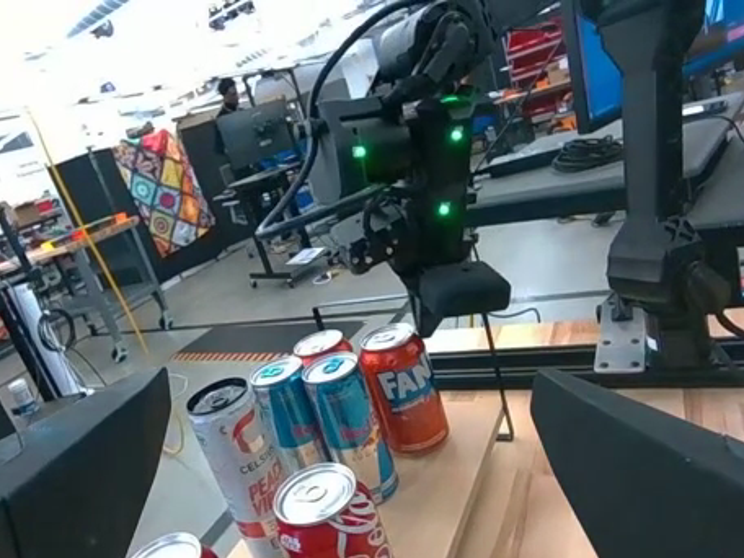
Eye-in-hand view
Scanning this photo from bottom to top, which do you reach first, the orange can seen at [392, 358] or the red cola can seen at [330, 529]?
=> The red cola can.
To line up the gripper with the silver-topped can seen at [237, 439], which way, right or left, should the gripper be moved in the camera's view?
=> Left.
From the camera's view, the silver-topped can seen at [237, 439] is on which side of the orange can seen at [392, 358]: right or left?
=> Left.
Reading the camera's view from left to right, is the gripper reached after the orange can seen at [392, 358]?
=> No.
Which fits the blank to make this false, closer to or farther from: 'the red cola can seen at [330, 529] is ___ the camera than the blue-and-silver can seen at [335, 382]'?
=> Farther from.
